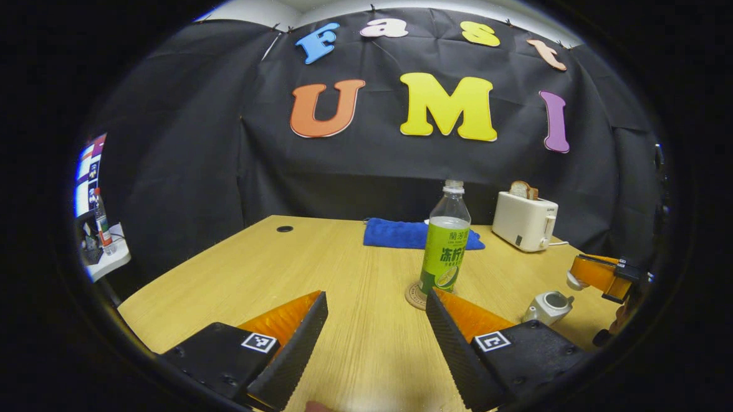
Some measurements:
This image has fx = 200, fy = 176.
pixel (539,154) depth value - 50 centimeters.
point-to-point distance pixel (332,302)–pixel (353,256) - 17 centimeters.
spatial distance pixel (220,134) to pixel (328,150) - 47 centimeters.
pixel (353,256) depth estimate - 42 centimeters.
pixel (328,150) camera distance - 64 centimeters.
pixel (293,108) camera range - 63 centimeters.
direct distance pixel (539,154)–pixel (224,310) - 100 centimeters.
